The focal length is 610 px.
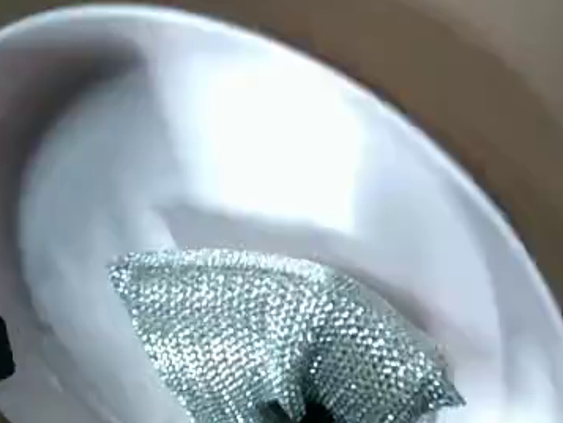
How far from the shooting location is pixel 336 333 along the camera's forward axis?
5.44 inches

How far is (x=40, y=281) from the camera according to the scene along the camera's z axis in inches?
7.86

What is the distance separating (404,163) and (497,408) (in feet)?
0.218

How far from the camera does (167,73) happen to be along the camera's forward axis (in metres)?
0.139

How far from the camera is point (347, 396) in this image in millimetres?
142

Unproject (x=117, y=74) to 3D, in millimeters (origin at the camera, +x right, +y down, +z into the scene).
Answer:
(-37, -31, 144)

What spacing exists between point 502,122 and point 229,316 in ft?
0.255

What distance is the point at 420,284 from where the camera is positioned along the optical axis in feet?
0.451

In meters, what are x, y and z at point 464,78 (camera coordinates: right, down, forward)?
(0.034, -0.025, 0.112)

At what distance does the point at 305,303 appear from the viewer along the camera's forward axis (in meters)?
0.139

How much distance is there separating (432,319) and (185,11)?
88 millimetres

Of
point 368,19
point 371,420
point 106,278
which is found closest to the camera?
point 368,19

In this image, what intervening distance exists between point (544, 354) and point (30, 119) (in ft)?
0.447

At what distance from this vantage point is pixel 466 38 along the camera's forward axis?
10.9 cm

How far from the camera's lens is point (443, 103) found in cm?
11.6

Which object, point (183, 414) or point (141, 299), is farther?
point (183, 414)

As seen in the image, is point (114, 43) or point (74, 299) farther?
point (74, 299)
